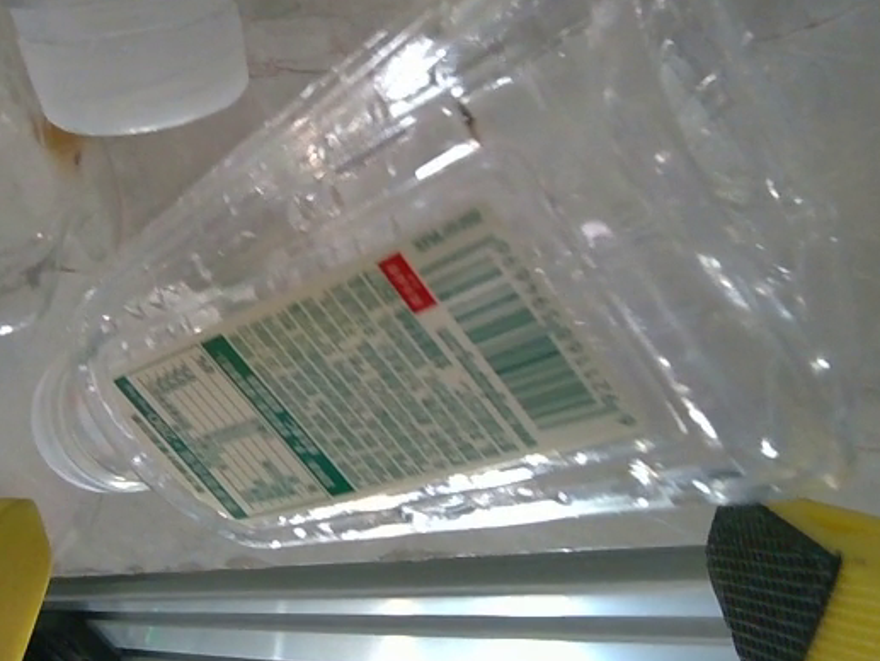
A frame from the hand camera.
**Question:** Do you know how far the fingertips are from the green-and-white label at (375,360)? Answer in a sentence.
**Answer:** The gap between the jaw tips and the green-and-white label at (375,360) is about 3.6 centimetres.

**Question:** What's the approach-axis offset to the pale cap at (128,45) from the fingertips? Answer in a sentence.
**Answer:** Along the gripper's pointing direction, the pale cap at (128,45) lies ahead of the fingertips by 2.5 centimetres.

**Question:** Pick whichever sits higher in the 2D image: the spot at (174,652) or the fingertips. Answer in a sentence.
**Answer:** In the 2D image, the fingertips appear higher than the spot at (174,652).

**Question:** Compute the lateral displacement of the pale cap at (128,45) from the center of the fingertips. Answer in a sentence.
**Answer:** The sideways correction needed to align the end effector with the pale cap at (128,45) is 3.3 centimetres to the left.

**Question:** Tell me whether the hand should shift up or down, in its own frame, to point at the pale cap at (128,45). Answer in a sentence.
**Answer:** In the tool frame, the vertical direction toward the pale cap at (128,45) is up.

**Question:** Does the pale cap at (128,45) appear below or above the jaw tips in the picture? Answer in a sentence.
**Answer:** In the picture, the pale cap at (128,45) is above the jaw tips.

